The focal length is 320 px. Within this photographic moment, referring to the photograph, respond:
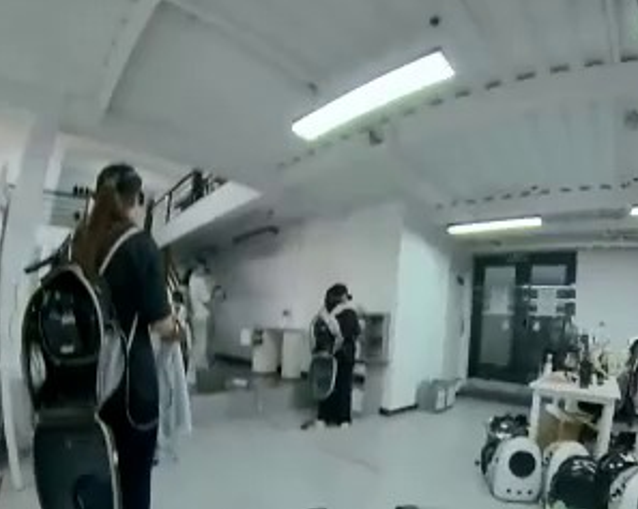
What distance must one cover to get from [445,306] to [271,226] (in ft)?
10.11

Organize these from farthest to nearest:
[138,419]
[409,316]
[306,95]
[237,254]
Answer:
[237,254] > [409,316] > [306,95] > [138,419]

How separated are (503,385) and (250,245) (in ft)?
16.91

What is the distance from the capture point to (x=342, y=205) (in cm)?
469.3

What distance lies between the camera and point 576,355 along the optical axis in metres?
2.52

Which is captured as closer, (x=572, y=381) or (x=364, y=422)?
(x=572, y=381)

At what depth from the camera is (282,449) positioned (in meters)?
2.36

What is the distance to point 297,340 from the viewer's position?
456.8 centimetres

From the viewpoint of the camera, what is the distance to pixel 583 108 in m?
2.16

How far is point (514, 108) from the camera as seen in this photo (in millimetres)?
2158

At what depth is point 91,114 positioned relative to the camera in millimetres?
2620

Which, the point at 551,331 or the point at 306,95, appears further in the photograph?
the point at 551,331

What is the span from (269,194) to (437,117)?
7.268ft

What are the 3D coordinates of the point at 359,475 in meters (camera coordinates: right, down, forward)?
(0.270, 1.554, 1.928)

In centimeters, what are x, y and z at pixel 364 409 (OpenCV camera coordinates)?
(54.6, 189.8, 367.4)

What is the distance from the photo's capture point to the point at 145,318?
1.09 meters

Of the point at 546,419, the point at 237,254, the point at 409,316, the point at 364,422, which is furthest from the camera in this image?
the point at 237,254

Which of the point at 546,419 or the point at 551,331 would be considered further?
the point at 551,331

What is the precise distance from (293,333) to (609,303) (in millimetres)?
4993

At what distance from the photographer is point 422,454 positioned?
2344 mm

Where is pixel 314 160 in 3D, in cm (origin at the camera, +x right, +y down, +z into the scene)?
(-5.0, -96.7, 342.6)

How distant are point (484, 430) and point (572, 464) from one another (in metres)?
1.96

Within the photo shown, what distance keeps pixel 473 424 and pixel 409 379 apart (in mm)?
1034
